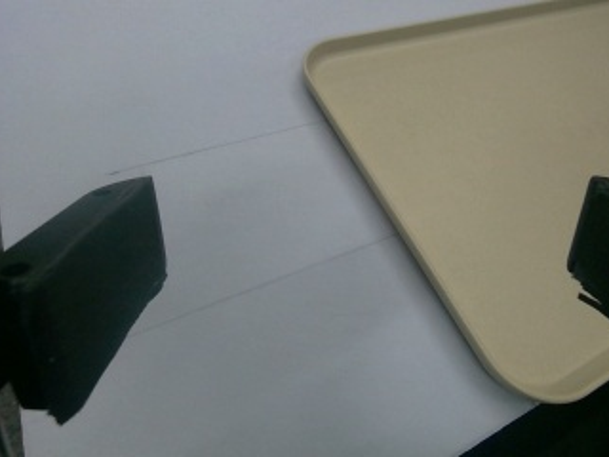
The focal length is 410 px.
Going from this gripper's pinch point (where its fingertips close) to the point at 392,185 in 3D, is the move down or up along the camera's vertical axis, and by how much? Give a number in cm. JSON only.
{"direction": "up", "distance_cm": 2.1}

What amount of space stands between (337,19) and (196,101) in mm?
139

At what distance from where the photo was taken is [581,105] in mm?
293

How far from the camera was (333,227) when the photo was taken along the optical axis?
224mm

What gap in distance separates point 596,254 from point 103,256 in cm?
9.1

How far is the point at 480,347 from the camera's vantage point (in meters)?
0.185

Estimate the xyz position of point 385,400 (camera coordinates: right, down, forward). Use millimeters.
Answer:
(36, 76, 180)

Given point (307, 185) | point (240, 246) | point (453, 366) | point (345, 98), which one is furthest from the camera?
point (345, 98)

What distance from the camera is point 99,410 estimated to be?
0.172m

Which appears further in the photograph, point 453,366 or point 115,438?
point 453,366

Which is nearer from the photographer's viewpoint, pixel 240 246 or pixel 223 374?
pixel 223 374

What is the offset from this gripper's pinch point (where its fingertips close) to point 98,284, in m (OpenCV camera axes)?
(-0.047, 0.014, -0.038)

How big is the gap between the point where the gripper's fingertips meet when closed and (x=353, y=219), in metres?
0.122

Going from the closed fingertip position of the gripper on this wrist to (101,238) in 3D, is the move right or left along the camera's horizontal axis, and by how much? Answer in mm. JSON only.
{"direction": "left", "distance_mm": 47}

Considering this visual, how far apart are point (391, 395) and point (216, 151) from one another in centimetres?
16.2

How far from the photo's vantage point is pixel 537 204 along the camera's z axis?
24.2cm

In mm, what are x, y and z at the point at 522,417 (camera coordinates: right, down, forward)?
(99, 86, 179)

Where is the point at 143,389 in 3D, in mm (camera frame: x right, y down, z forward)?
(-66, 67, 177)

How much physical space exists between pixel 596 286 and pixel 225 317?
0.504ft

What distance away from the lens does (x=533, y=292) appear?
212 millimetres

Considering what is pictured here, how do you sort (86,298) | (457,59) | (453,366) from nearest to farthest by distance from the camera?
(86,298)
(453,366)
(457,59)

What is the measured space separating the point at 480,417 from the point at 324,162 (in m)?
0.157

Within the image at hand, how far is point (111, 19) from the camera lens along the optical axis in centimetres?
29.5

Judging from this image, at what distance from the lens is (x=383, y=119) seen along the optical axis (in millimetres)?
267

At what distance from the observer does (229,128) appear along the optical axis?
254 millimetres

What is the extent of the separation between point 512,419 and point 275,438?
10.7 cm

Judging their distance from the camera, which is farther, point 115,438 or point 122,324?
point 115,438
